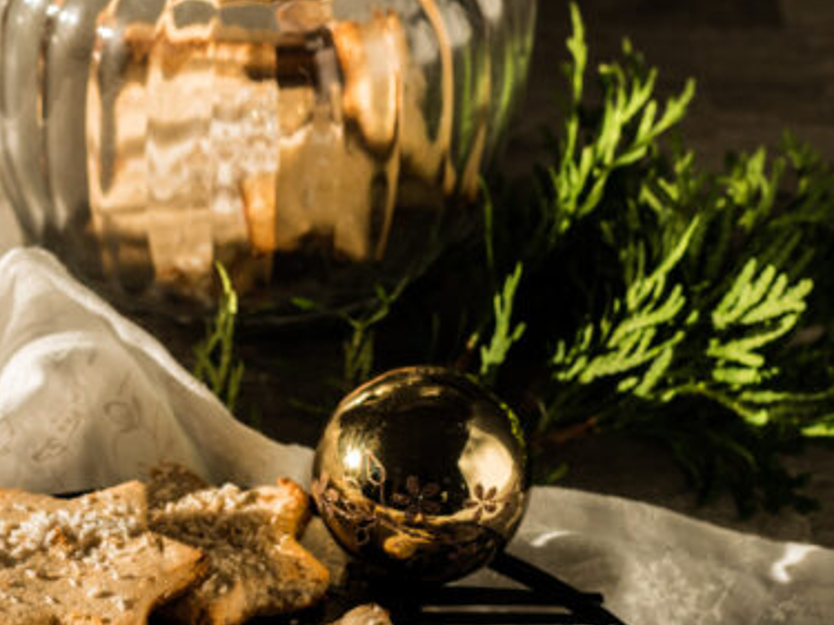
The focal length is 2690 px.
* **the golden christmas ornament grip opening:** 0.05 metres
